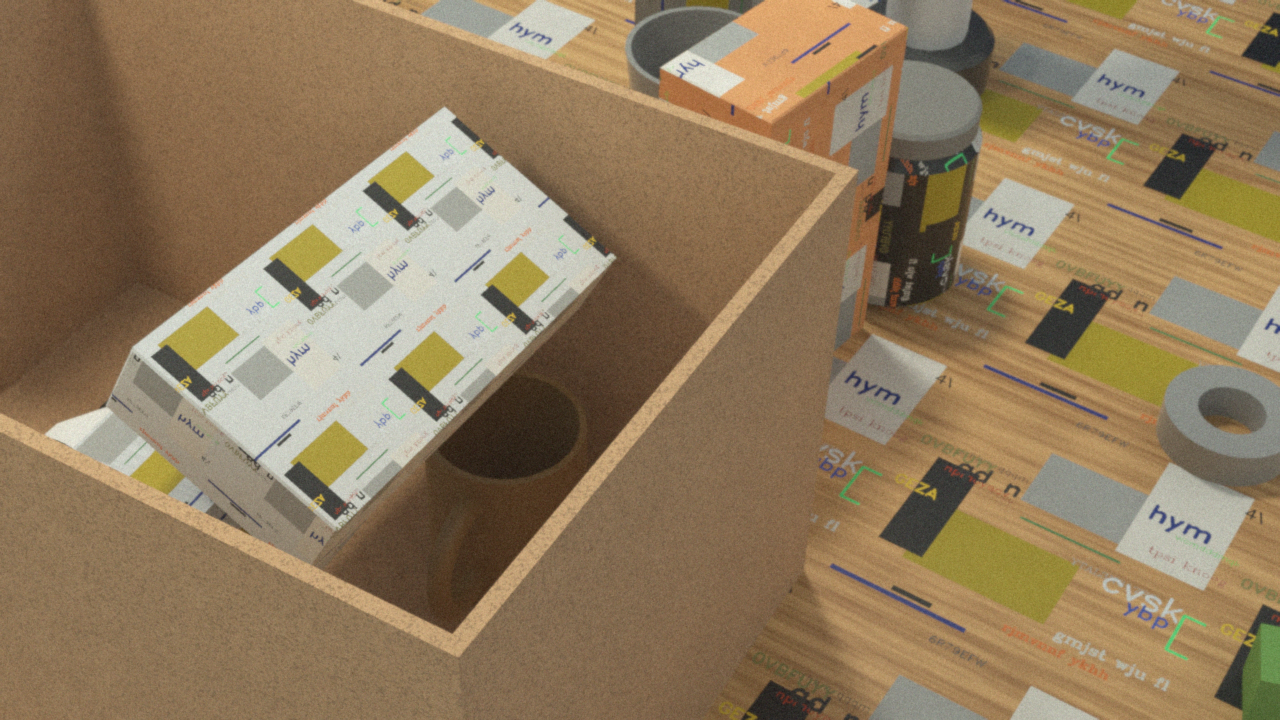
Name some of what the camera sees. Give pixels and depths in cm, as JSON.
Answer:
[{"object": "mug", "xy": [499, 508], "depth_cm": 76.1}]

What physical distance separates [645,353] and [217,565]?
278mm

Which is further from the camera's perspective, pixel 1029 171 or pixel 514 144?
pixel 1029 171

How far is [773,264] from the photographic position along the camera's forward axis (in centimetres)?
64.3

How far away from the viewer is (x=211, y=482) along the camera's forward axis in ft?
2.04

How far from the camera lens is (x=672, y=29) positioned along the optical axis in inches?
39.29

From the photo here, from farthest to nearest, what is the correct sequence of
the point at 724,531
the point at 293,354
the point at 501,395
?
the point at 501,395 > the point at 724,531 > the point at 293,354

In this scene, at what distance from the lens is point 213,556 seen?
0.55 metres

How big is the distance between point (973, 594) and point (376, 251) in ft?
1.04

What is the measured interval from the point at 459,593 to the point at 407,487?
0.302ft

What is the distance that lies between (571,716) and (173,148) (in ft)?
1.27

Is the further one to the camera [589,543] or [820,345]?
[820,345]

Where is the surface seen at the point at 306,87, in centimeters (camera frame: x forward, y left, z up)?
(80.2, 14.2, 11.6)

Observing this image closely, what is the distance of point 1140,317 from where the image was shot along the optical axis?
0.96 m

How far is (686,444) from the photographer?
62.3 centimetres

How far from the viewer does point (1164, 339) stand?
953 mm

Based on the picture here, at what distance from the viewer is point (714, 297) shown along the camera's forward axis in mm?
752

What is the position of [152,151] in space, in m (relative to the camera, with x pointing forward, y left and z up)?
(0.885, 0.229, 0.098)
